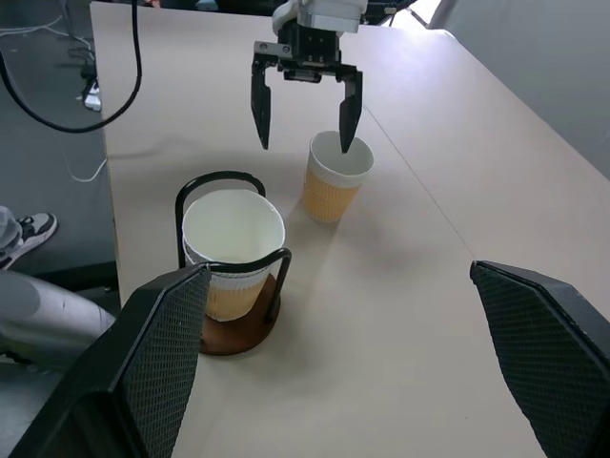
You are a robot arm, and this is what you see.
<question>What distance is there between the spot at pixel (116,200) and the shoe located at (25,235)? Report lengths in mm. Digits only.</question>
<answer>934</answer>
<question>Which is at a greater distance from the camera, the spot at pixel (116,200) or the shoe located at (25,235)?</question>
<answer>shoe located at (25,235)</answer>
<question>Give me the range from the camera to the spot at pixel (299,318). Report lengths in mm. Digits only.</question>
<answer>356</answer>
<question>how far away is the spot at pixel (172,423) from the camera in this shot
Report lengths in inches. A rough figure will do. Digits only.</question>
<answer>3</answer>
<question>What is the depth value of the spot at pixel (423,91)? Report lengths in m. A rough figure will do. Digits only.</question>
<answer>0.69</answer>
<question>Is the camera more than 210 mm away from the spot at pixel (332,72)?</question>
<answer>yes</answer>
